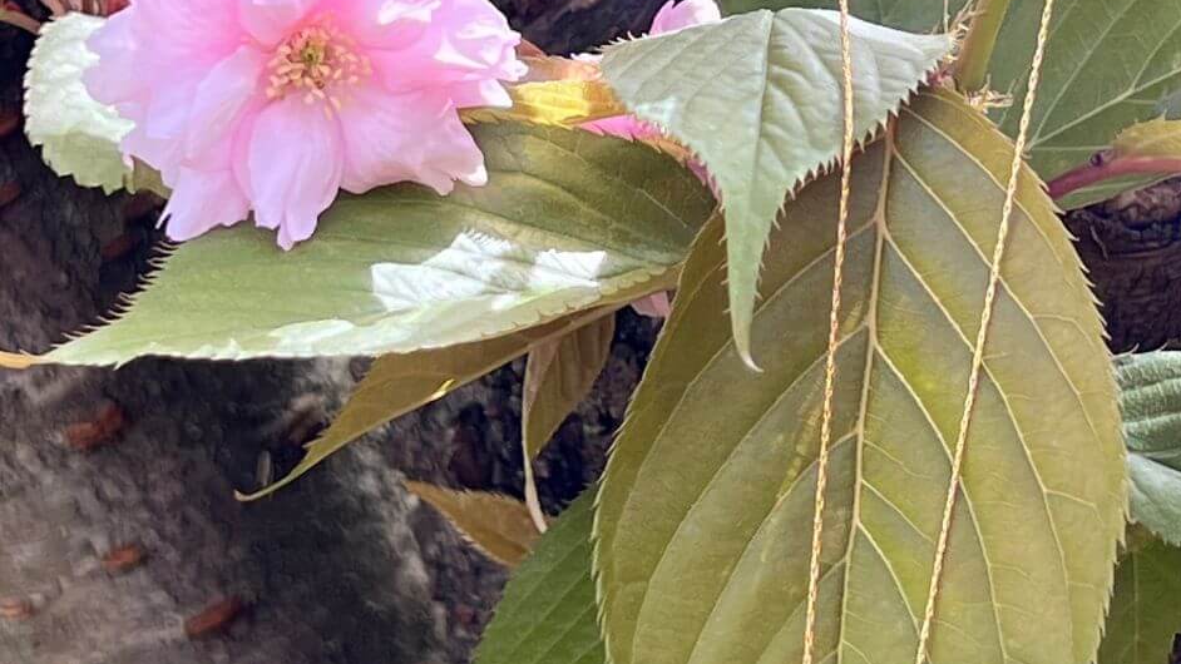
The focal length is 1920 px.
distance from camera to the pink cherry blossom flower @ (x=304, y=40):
22.4 centimetres.
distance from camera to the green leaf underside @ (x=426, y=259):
21.5 centimetres.
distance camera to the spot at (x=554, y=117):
23.8 centimetres.
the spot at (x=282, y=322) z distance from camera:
20.5 centimetres.
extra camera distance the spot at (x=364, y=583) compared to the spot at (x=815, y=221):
10.5 centimetres.
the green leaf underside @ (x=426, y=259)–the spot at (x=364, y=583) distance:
11.9 centimetres.
